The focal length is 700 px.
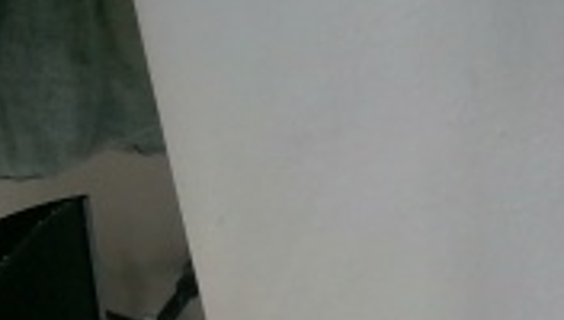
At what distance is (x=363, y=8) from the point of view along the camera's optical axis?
13.18 inches

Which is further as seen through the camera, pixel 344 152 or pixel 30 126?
pixel 30 126

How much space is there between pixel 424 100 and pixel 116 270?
920 mm

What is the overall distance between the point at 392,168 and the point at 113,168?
0.85 meters

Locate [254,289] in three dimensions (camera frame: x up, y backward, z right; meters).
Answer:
(-0.070, -0.378, -0.014)

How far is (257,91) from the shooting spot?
351 millimetres

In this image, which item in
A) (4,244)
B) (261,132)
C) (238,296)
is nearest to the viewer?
(4,244)

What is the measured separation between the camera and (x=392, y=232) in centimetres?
36.0

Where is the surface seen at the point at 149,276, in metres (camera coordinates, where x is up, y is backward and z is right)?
(-0.192, -1.164, -0.214)

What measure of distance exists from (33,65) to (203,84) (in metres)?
0.15

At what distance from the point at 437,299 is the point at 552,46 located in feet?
0.47

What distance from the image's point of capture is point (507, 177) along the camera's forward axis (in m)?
0.34

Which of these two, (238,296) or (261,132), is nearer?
(261,132)

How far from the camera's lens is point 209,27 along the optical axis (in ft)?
1.14

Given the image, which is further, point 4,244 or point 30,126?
point 30,126

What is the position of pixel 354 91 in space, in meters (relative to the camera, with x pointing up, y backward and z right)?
(0.034, -0.345, 0.036)

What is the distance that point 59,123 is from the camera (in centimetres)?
47.3

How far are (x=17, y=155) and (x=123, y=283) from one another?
2.356 feet

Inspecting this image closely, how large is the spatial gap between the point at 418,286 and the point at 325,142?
0.302 ft

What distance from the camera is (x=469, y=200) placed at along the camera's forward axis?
350 mm

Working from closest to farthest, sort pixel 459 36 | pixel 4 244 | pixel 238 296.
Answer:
pixel 4 244 → pixel 459 36 → pixel 238 296

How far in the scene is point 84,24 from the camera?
448 mm

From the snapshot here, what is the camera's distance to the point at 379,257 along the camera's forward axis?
1.193ft
